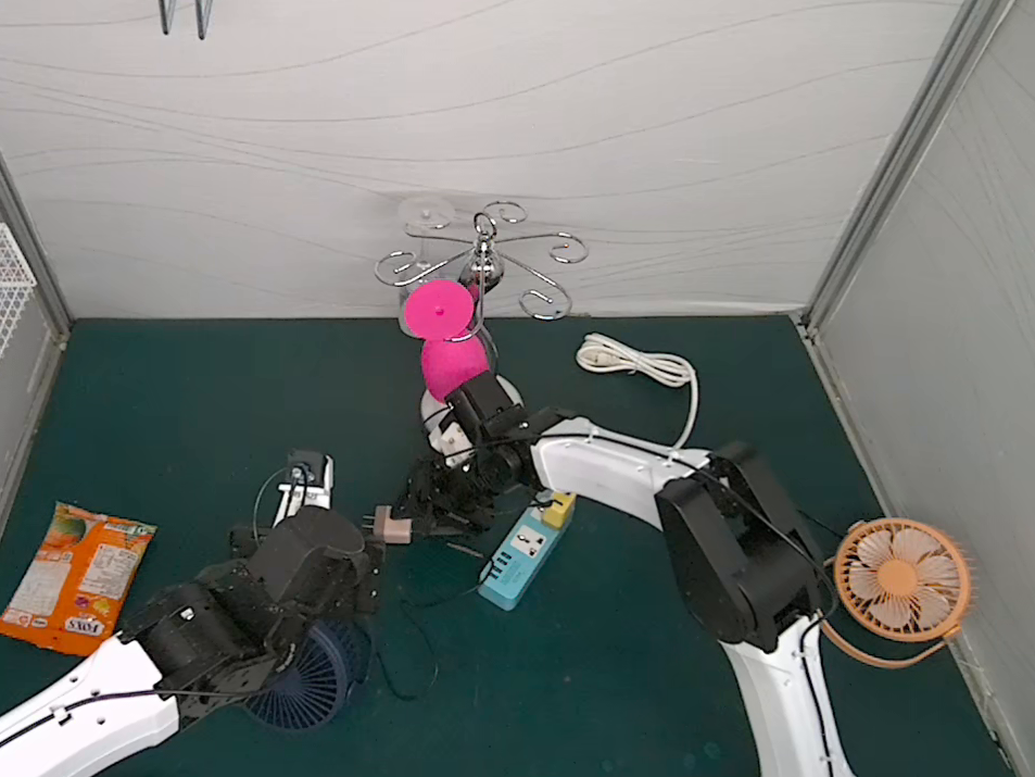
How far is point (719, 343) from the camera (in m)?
1.223
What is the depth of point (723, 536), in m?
0.583
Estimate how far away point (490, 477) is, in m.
0.864
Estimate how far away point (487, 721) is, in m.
0.857
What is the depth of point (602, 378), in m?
1.155
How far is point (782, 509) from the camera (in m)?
0.602
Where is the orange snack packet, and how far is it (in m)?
(81, 572), 0.935 m
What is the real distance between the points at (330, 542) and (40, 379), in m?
0.842
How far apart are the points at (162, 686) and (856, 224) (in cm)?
109.4
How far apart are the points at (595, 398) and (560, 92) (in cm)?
42.7
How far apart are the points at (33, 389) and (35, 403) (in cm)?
2.2
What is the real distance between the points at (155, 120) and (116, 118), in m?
0.050
